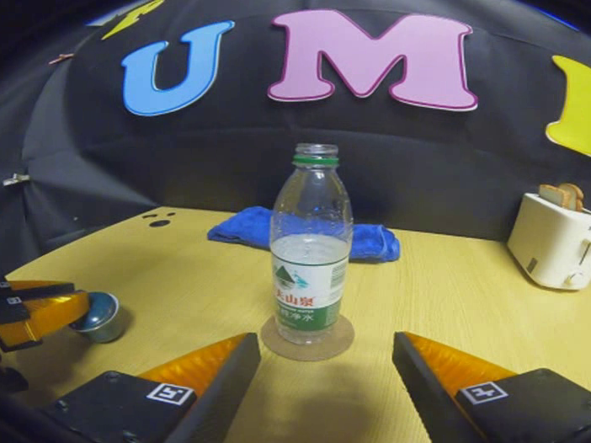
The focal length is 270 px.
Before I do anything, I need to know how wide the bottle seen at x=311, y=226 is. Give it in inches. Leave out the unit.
2
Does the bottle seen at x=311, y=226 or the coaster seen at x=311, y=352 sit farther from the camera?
coaster
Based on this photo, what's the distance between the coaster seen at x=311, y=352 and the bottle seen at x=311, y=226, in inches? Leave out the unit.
5
